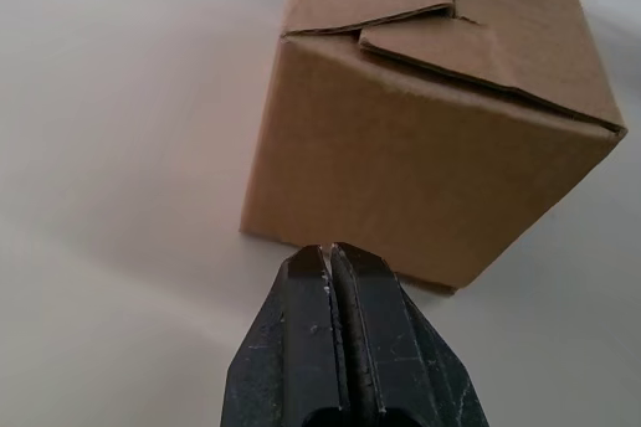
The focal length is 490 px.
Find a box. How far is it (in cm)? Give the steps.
Pixel: (442, 103)
Endpoints: (276, 58), (624, 132)
Size in the image = sqrt((624 - 276)**2 + (132 - 58)**2) = 356 px
Actual size ~ 7.0 cm
Distance from the camera = focal length * actual size / size in the image = 490 * 7.0 / 356 = 9.6 cm
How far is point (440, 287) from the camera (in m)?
0.147
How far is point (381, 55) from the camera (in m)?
0.094
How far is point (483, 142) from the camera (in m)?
0.099
